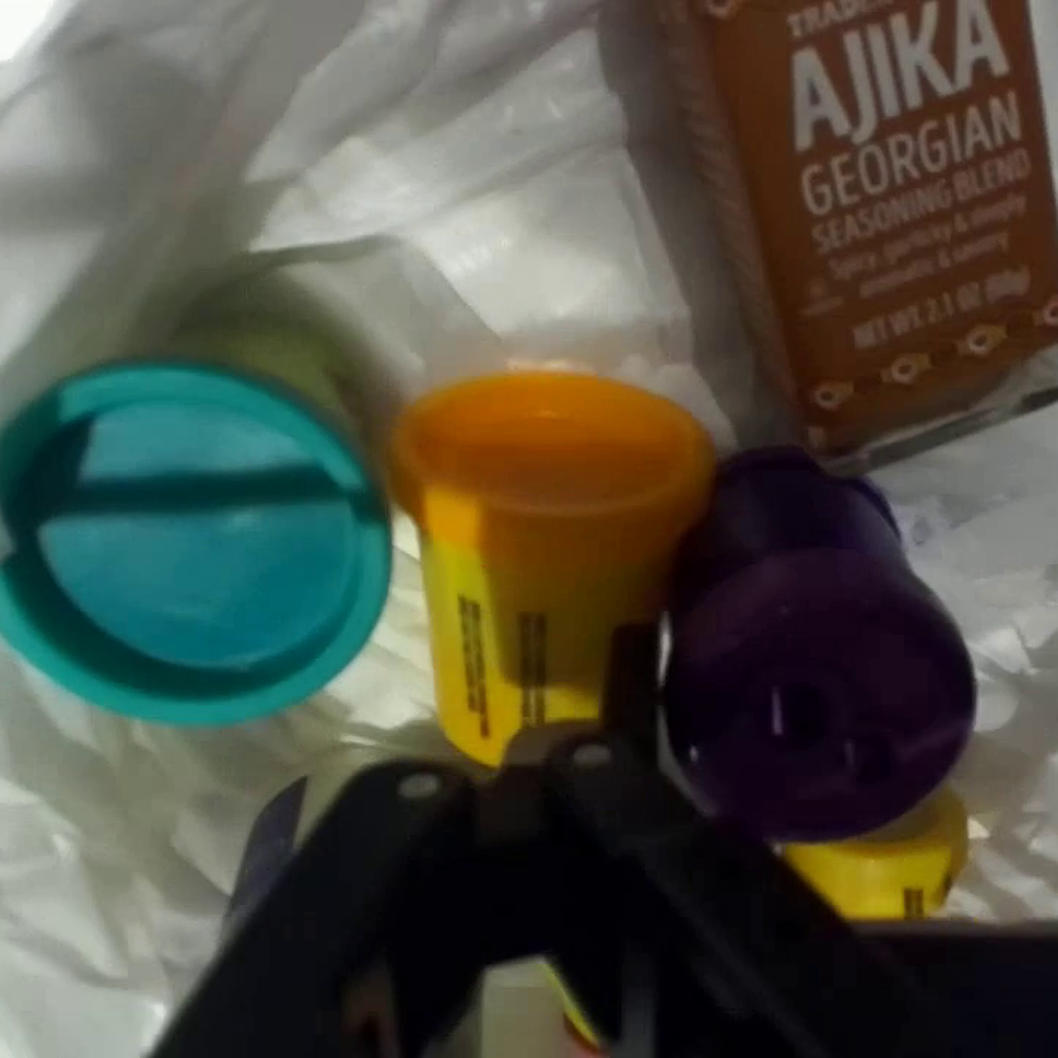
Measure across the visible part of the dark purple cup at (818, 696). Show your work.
Actual size ≈ 5.4 cm
Edges: (711, 508), (889, 820)
Apparent size = √((889 - 711)² + (820 - 508)²) = 359 px
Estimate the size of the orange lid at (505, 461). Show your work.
Actual size ≈ 4.8 cm
Edges: (390, 454), (711, 476)
Apparent size = √((711 - 390)² + (476 - 454)²) = 322 px
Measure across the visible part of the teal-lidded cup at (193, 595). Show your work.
Actual size ≈ 5.0 cm
Edges: (126, 361), (230, 722)
Apparent size = √((230 - 126)² + (722 - 361)²) = 376 px
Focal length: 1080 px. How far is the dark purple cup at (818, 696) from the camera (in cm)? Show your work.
Depth = focal length · actual size / apparent size = 1080 · 5.4 / 359 = 16.2 cm
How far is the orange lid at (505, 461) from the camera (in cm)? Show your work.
Depth = focal length · actual size / apparent size = 1080 · 4.8 / 322 = 16.1 cm
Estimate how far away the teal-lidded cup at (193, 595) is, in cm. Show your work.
Depth = focal length · actual size / apparent size = 1080 · 5.0 / 376 = 14.4 cm
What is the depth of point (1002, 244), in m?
0.15
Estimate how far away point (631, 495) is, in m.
0.16
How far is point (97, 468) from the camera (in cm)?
13.4
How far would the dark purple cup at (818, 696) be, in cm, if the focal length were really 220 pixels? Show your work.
Depth = focal length · actual size / apparent size = 220 · 5.4 / 359 = 3.3 cm
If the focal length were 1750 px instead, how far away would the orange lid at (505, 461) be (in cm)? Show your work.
Depth = focal length · actual size / apparent size = 1750 · 4.8 / 322 = 26.1 cm
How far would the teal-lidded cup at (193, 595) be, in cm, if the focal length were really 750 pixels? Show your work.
Depth = focal length · actual size / apparent size = 750 · 5.0 / 376 = 10.0 cm
